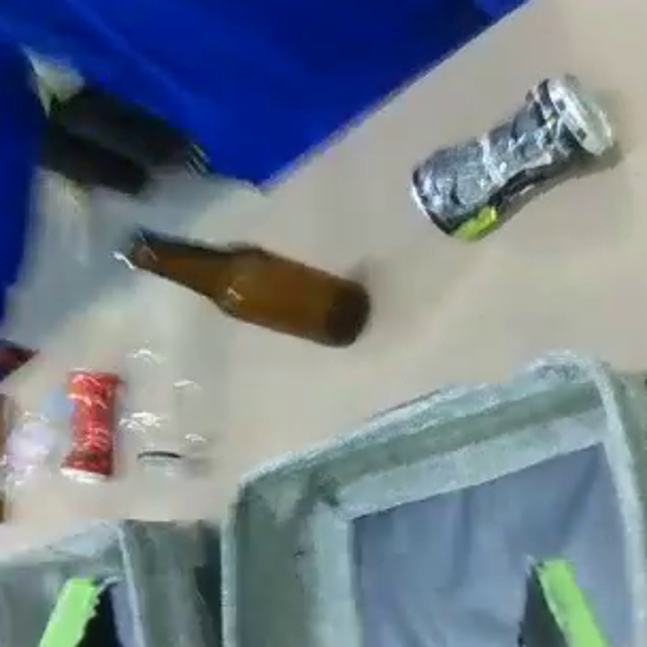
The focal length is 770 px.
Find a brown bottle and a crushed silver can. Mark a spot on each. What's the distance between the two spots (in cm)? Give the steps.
Brown bottle: at (269, 290), depth ≈ 52.6 cm
Crushed silver can: at (471, 184), depth ≈ 47.4 cm
Offset in the image plane ≈ 14.5 cm
Depth offset = 52.6 - 47.4 = 5.2 cm
Total distance = sqrt(offset in the image plane^2 + depth offset^2) = sqrt(14.5^2 + 5.2^2) = 15.4 cm
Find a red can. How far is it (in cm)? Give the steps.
Position in the image: (94, 390)
Opposite edges: (87, 480), (95, 374)
Size in the image = sqrt((95 - 87)^2 + (480 - 374)^2) = 106 px
Physical size ≈ 12.1 cm
Depth = focal length * physical size / size in the image = 770 * 12.1 / 106 = 87.9 cm
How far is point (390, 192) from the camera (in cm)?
59.3
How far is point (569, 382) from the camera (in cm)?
36.1
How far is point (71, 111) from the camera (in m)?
1.485
